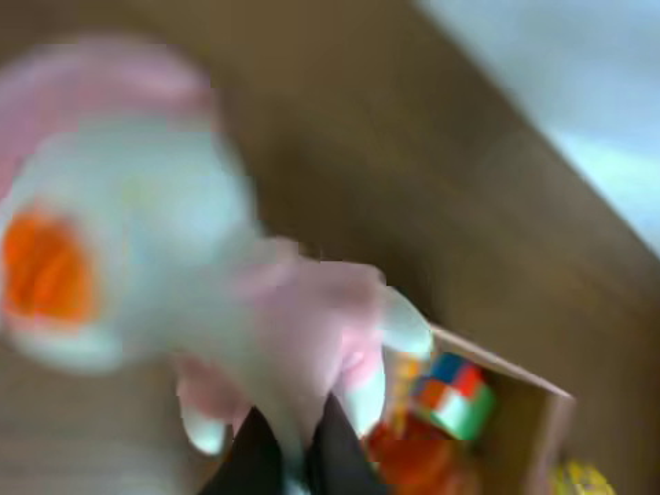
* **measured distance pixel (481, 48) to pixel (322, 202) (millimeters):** 227
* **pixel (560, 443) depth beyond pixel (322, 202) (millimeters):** 223
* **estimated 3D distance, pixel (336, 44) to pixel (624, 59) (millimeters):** 246
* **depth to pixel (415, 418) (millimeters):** 342
